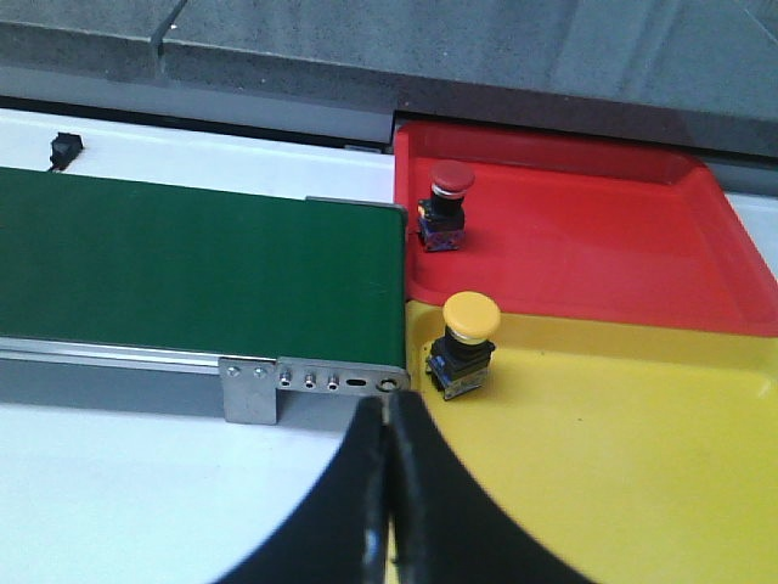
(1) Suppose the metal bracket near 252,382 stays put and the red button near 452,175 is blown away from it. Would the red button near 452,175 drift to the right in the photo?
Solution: Yes.
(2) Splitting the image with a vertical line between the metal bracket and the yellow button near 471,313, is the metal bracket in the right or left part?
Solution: Left.
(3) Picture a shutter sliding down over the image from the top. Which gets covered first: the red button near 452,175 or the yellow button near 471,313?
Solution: The red button.
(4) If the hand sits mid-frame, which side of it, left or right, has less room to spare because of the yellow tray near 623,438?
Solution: Right.
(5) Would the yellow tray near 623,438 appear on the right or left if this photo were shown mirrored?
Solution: Left.
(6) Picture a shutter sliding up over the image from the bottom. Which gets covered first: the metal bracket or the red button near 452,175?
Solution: The metal bracket.
